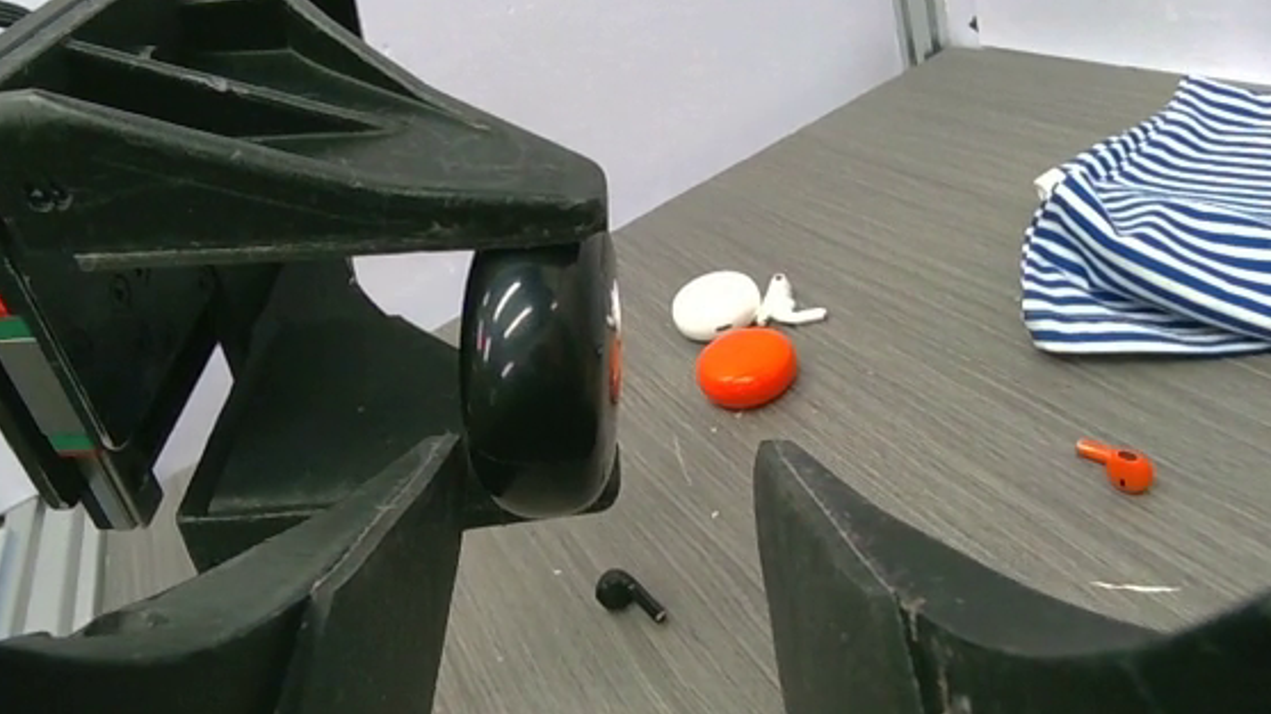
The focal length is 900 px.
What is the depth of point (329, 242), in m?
0.118
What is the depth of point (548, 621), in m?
0.368
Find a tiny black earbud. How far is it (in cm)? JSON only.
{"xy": [619, 591], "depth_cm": 36.0}
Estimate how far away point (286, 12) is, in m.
0.155
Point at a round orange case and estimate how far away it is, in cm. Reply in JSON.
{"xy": [747, 368], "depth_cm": 42.8}
